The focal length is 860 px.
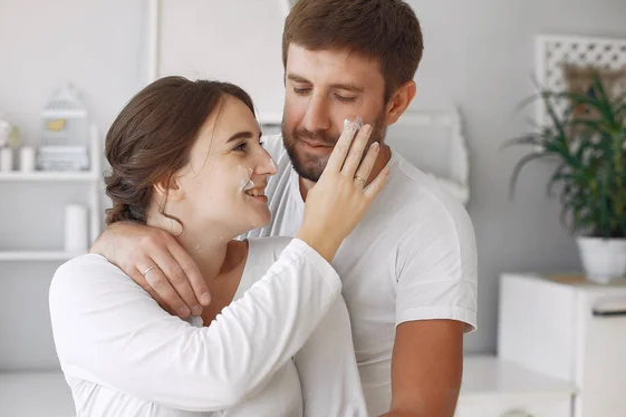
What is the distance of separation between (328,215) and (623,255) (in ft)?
7.73

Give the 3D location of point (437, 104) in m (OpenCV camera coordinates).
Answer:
(0.51, -0.42, 3.51)

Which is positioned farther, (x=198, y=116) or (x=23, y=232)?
(x=23, y=232)

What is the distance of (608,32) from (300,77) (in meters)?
2.62

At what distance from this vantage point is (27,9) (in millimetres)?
3061

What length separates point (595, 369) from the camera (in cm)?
313

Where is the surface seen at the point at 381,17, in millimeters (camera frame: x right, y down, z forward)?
(123, -346, 1563)

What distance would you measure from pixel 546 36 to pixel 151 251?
2749 millimetres

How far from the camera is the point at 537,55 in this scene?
3628 mm

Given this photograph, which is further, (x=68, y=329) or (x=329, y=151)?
(x=329, y=151)

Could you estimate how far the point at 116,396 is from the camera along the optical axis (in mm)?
1236

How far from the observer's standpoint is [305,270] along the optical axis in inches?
48.5

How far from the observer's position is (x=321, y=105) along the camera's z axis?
60.4 inches

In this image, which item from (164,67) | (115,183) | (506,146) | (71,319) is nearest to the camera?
(71,319)

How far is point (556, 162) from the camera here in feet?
12.1

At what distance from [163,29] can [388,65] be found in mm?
1558

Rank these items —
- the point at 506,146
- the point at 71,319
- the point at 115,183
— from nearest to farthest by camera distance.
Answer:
1. the point at 71,319
2. the point at 115,183
3. the point at 506,146

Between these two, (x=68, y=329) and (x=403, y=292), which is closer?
(x=68, y=329)

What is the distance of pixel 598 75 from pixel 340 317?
2.68 metres

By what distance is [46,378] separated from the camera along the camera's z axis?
9.95 ft

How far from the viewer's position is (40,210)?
3.12 metres

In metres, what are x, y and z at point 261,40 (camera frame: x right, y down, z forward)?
(-0.18, -0.60, 3.07)

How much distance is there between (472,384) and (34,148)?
1.78m
